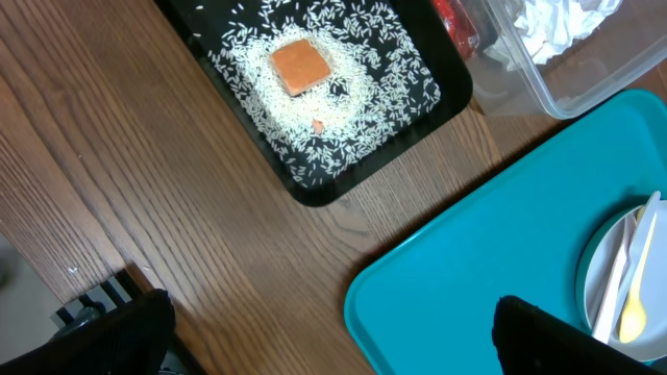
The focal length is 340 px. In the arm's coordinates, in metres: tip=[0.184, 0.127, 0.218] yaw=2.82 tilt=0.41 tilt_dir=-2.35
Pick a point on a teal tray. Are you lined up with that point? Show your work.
Teal tray: pixel (498, 248)
Spot straight below the gripper: (287, 201)
Gap right in the picture ≈ 0.223 m
Gap up in the picture ≈ -0.052 m
Picture right, in the arm's axes = (cos(yaw), sin(yaw)) = (cos(2.82), sin(2.82)) = (-0.949, 0.316)
Picture up, in the arm's axes = (-sin(yaw), cos(yaw)) = (-0.316, -0.949)
Move = gap right × picture right + gap up × picture up = 0.223 × (-0.949, 0.316) + (-0.052) × (-0.316, -0.949) = (-0.195, 0.120) m
New position = tip + move = (0.184, 0.127) + (-0.195, 0.120) = (-0.011, 0.247) m
Distance to move = √((-0.195)² + 0.120²) = 0.229 m
Lined up (within 0.02 m)? 0.229 ≥ 0.02, so no
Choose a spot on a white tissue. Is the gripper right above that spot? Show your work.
White tissue: pixel (554, 22)
Spot straight below the gripper: (287, 201)
Gap right in the picture ≈ 0.230 m
Gap up in the picture ≈ 0.163 m
Picture right, in the arm's axes = (cos(yaw), sin(yaw)) = (cos(2.82), sin(2.82)) = (-0.949, 0.316)
Picture up, in the arm's axes = (-sin(yaw), cos(yaw)) = (-0.316, -0.949)
Move = gap right × picture right + gap up × picture up = 0.230 × (-0.949, 0.316) + 0.163 × (-0.316, -0.949) = (-0.270, -0.082) m
New position = tip + move = (0.184, 0.127) + (-0.270, -0.082) = (-0.086, 0.045) m
Distance to move = √((-0.270)² + (-0.082)²) = 0.282 m
Lined up (within 0.02 m)? 0.282 ≥ 0.02, so no
